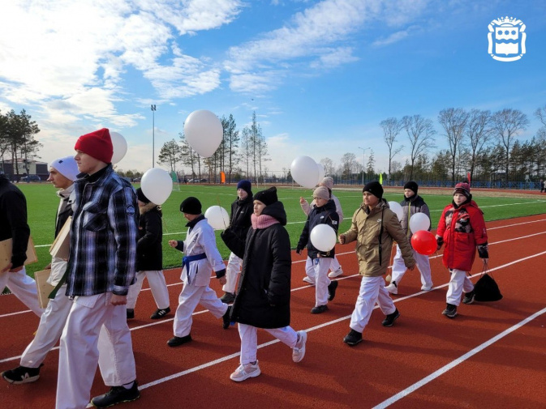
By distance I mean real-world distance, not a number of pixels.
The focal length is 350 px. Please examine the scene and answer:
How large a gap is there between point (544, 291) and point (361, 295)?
4517 mm

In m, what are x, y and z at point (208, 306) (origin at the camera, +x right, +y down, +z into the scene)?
(-0.86, 1.35, 4.55)

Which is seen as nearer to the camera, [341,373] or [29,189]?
[341,373]

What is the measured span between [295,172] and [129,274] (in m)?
4.65

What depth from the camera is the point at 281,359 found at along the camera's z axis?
3.96 meters

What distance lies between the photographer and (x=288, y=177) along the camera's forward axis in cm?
7475

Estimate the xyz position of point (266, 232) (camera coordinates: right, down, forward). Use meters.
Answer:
(-0.06, 0.28, 3.46)

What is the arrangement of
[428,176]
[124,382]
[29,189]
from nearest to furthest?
[124,382]
[29,189]
[428,176]

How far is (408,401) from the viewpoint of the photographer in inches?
126

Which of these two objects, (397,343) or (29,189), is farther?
(29,189)

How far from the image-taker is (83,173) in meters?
2.91

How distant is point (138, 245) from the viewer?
480 centimetres

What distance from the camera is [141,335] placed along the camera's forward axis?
4.51 m

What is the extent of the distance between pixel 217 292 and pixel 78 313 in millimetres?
3845

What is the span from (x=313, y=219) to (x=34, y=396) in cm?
422

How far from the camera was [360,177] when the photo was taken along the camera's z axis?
78.4 metres

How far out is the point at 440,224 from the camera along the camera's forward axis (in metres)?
5.91

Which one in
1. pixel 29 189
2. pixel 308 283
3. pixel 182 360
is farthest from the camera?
pixel 29 189

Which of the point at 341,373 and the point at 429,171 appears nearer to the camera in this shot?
the point at 341,373

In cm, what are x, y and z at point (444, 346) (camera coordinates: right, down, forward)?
(215, 178, 433)

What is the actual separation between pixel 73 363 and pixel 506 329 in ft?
17.5

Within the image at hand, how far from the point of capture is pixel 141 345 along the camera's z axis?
167 inches

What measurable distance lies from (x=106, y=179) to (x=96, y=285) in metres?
0.84
